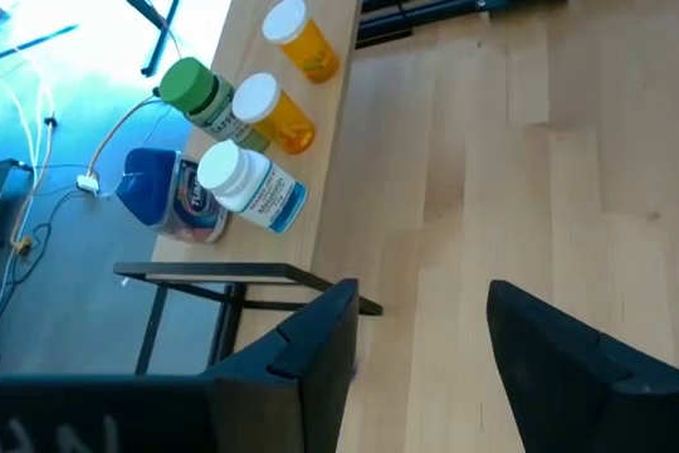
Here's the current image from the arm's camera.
The width across the white cap located at 257,93 works out to 4 cm.
In camera coordinates, the white cap located at 257,93 has a depth of 33 cm.
